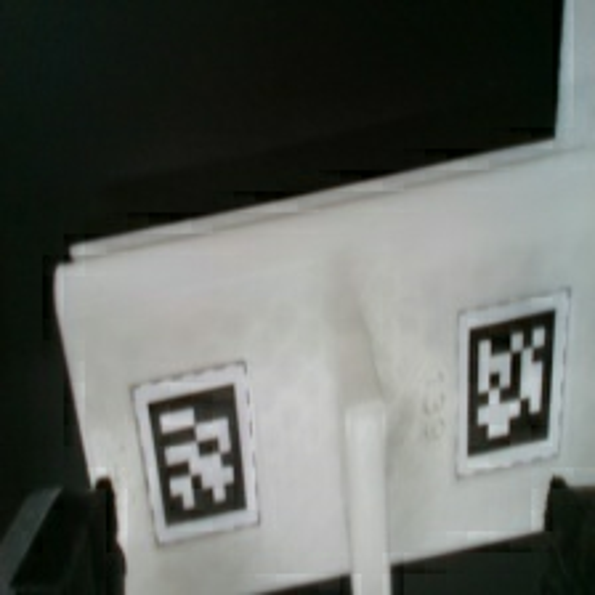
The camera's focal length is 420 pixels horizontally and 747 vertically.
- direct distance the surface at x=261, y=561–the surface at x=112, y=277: 5.3 cm
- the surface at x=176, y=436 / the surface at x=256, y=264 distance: 3.0 cm
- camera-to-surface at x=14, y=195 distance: 9.7 cm
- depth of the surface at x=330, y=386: 9.7 cm
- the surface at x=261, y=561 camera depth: 10.6 cm
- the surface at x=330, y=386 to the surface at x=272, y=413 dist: 1.4 cm
